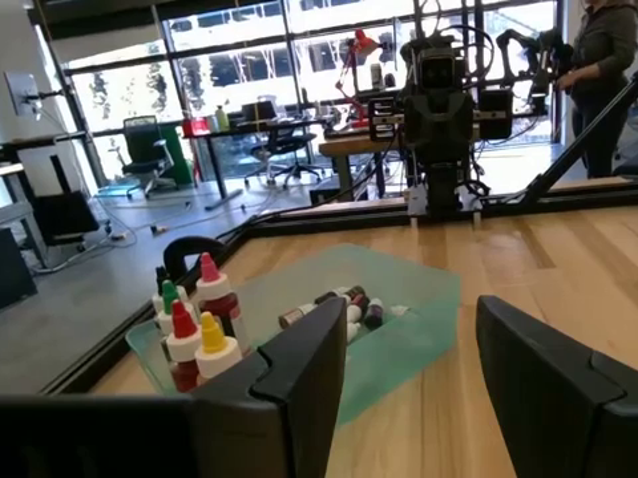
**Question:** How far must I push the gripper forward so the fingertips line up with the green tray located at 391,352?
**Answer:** Approximately 19.9 cm.

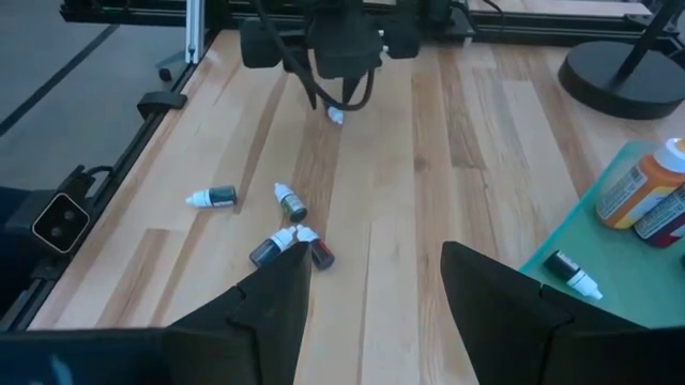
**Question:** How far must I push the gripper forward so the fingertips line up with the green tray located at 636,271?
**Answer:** Approximately 17.5 cm.

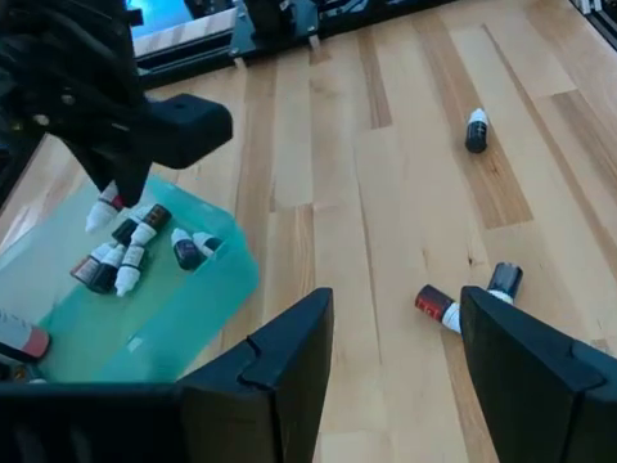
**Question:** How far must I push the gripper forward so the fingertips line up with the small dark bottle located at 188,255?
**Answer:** Approximately 23.8 cm.

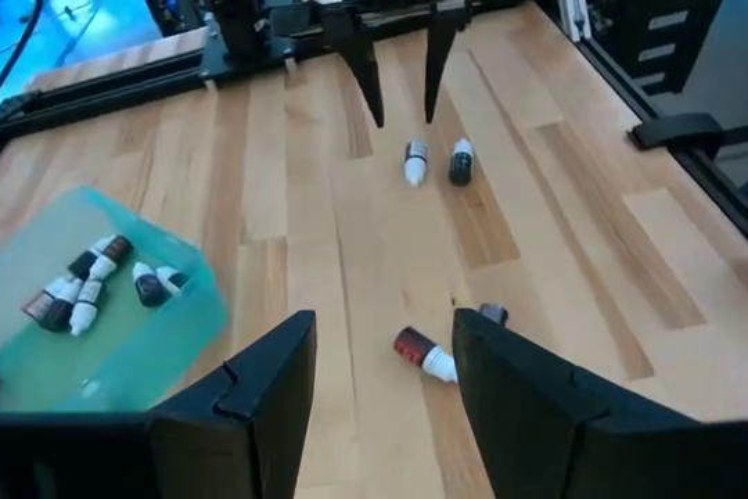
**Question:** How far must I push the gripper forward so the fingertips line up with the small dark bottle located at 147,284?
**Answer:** Approximately 23.8 cm.

